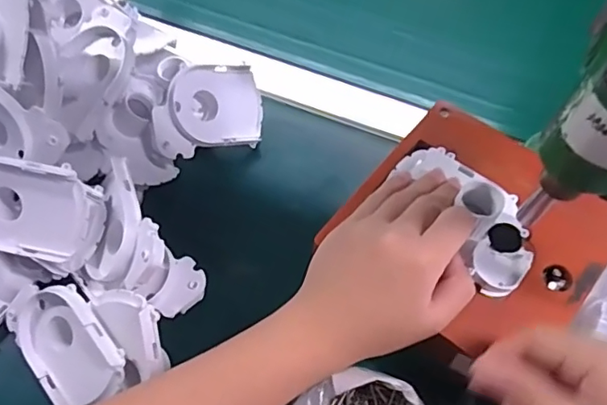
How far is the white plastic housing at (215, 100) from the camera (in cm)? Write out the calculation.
Edges: (167, 105), (262, 106)
True size ≈ 7.8 cm
Size in the image = √((262 − 167)² + (106 − 105)²) = 95 px
Focal length ≈ 540 px
Distance from the camera = focal length × true size / size in the image = 540 × 7.8 / 95 = 44.3 cm
